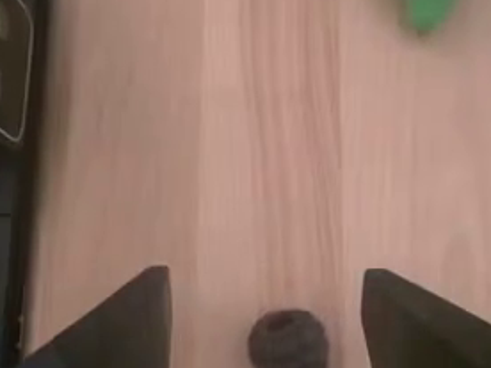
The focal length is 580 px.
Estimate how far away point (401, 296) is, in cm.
9.6
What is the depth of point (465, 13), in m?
0.203
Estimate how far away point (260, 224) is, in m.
0.184
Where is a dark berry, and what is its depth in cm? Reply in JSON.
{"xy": [290, 354], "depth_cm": 15.7}
